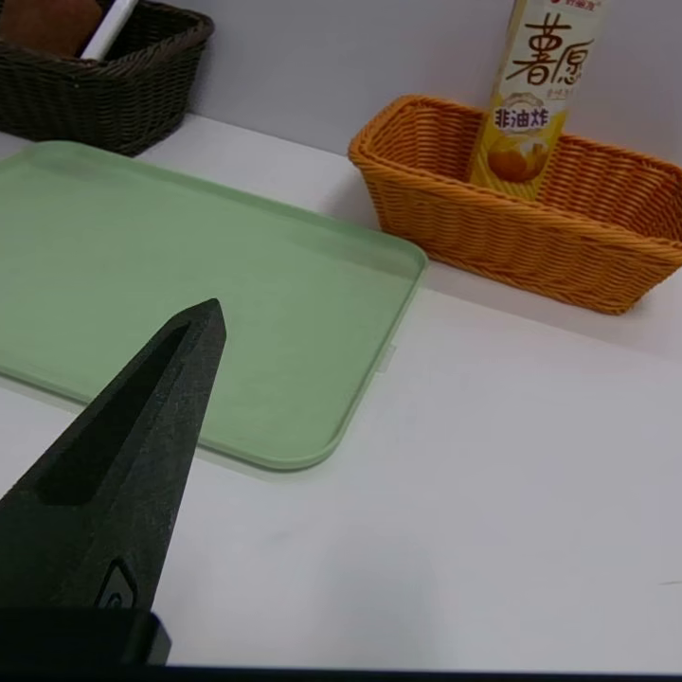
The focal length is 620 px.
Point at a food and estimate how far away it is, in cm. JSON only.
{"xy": [518, 150], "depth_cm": 48.9}
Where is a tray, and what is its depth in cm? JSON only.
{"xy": [26, 268], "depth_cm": 44.0}
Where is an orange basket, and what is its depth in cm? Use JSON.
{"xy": [585, 244], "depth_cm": 46.5}
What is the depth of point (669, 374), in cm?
47.0
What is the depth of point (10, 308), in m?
0.41
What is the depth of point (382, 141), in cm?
54.5
